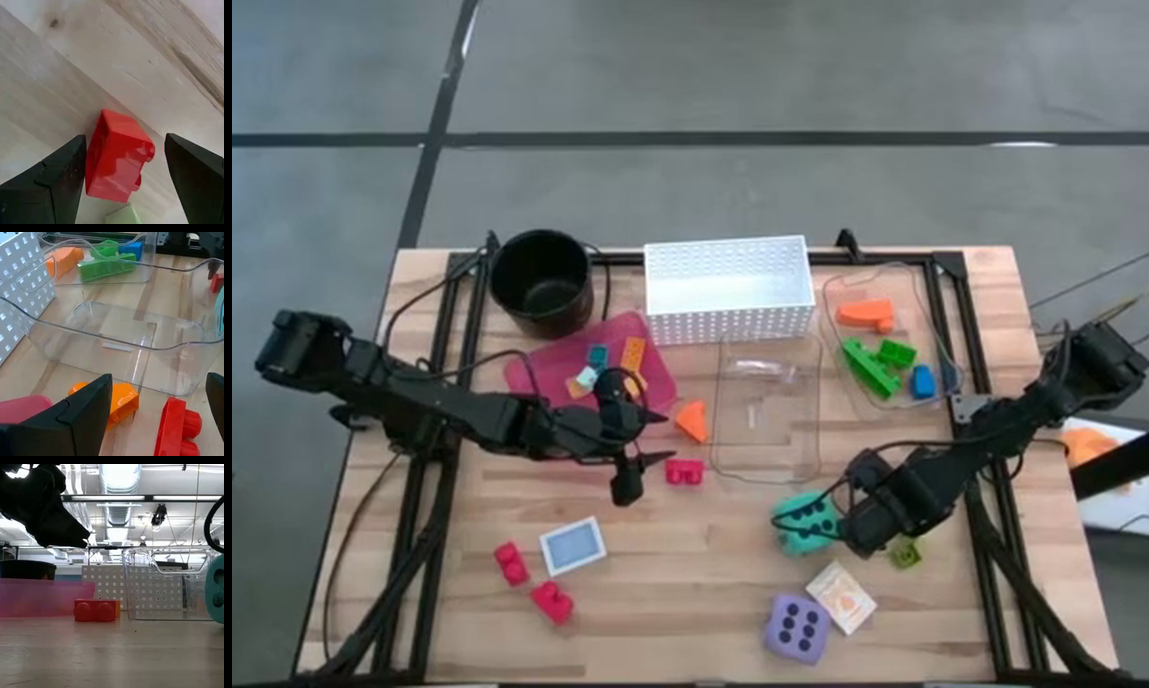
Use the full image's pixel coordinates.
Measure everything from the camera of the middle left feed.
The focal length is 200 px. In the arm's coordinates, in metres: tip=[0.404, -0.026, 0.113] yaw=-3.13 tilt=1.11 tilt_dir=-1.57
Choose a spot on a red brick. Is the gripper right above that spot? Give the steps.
Red brick: at (178, 428)
Where the gripper would land: (149, 453)
Error right in the image ≈ 0.026 m
Error up in the image ≈ 0.013 m
Image right, in the arm's axes = (cos(yaw), sin(yaw)) = (cos(-3.13), sin(-3.13)) = (-1.000, -0.012)
Image up, in the arm's axes = (-sin(yaw), cos(yaw)) = (0.012, -1.000)
Move = error right * image right + error up * image up = 0.026 * (-1.000, -0.012) + 0.013 * (0.012, -1.000) = (-0.026, -0.013) m
New position = tip + move = (0.404, -0.026) + (-0.026, -0.013) = (0.378, -0.039) m
Length of the move = sqrt((-0.026)^2 + (-0.013)^2) = 0.029 m
Lined up (within 0.02 m)? 0.029 >= 0.02, so no
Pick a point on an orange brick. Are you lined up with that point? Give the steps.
Orange brick: at (119, 403)
Where the gripper would land: (149, 453)
Error right in the image ≈ -0.032 m
Error up in the image ≈ 0.039 m
Image right, in the arm's axes = (cos(yaw), sin(yaw)) = (cos(-3.13), sin(-3.13)) = (-1.000, -0.012)
Image up, in the arm's axes = (-sin(yaw), cos(yaw)) = (0.012, -1.000)
Move = error right * image right + error up * image up = -0.032 * (-1.000, -0.012) + 0.039 * (0.012, -1.000) = (0.032, -0.039) m
New position = tip + move = (0.404, -0.026) + (0.032, -0.039) = (0.436, -0.065) m
Length of the move = sqrt(0.032^2 + (-0.039)^2) = 0.050 m
Lined up (within 0.02 m)? 0.050 >= 0.02, so no
